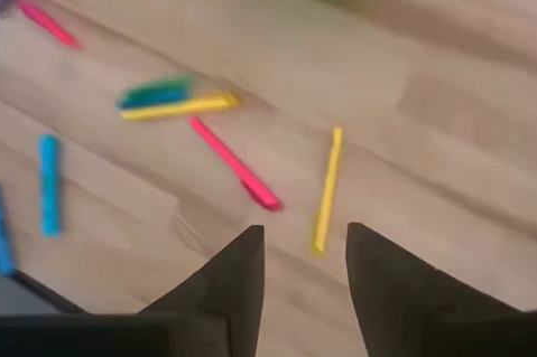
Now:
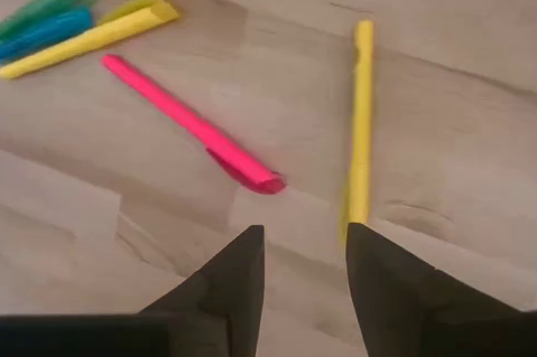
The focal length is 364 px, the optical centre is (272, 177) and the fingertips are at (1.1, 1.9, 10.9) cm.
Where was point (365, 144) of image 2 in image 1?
[331, 192]
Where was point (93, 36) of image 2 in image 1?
[186, 105]
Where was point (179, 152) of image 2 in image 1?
[222, 179]
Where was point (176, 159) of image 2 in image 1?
[220, 183]
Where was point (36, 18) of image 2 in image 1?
[155, 90]
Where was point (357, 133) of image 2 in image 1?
[327, 185]
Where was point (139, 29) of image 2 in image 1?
[215, 107]
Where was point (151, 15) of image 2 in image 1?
[224, 101]
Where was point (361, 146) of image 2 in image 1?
[328, 192]
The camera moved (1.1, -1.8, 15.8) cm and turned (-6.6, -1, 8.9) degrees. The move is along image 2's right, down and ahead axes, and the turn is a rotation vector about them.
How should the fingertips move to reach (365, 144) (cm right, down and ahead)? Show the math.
In image 1: (331, 192)
Lens distortion: small
Without the rotation = (331, 192) rotated by (6.6, 1, -8.9) degrees = (336, 140)
Parallax in x = 336 − 365 = -29 px
Pixels from centre = 336 − 272 = 64 px
Depth = (focal length × move right − pixels from centre × move ahead) / parallax = (364 × 1.1 − 64 × 15.8) / (-29) = (400.4 − 1011.2) / (-29) = -610.8 / (-29) = 21.1 cm
Right of the camera = (x − centre x) × depth / focal length = (365 − 272) × 21.1 / 364 = 5.4 cm
Down from the camera = (y − centre y) × depth / focal length = (144 − 177) × 21.1 / 364 = -1.9 cm
From the fingertips = (right, down, depth) − fingertips = (5.4, -1.9, 21.1) − (1.1, 1.9, 10.9) = (4.3, -3.8, 10.2) cm
Would the fingertips close on that exact spot? no
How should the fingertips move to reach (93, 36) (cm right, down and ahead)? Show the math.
In image 1: (186, 105)
Lens distortion: small
Without the rotation = (186, 105) rotated by (6.6, 1, -8.9) degrees = (177, 75)
Parallax in x = 177 − 93 = 84 px
Pixels from centre = 177 − 272 = -95 px
Depth = (focal length × move right − pixels from centre × move ahead) / parallax = (364 × 1.1 − (-95) × 15.8) / 84 = (400.4 − (-1501)) / 84 = 1901.4 / 84 = 22.6 cm
Right of the camera ≈ -11.2 cm
Down from the camera ≈ -8.9 cm
From the fingertips = (right, down, depth) − fingertips = (-11.2, -8.9, 22.6) − (1.1, 1.9, 10.9) = (-12.3, -10.8, 11.7) cm
Would the fingertips close on that exact spot? no
